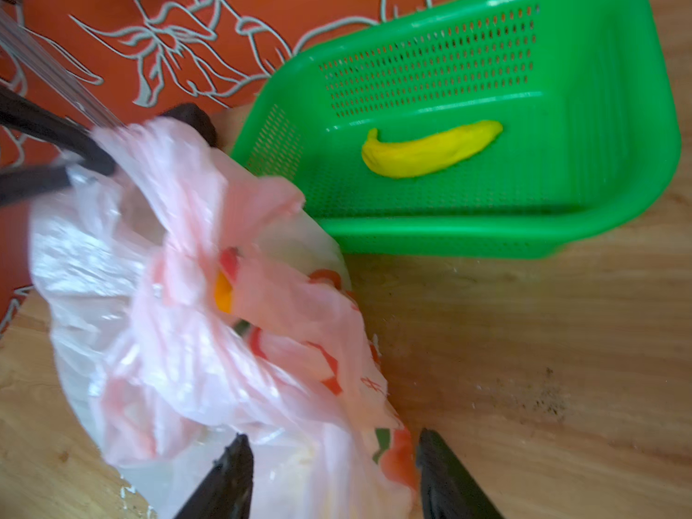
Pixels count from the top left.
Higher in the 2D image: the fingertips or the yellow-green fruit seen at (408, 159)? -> the yellow-green fruit seen at (408, 159)
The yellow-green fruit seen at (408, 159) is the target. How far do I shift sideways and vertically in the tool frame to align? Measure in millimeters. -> 75 mm right / 37 mm up
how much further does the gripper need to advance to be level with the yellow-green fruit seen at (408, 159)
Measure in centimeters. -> about 30.6 cm
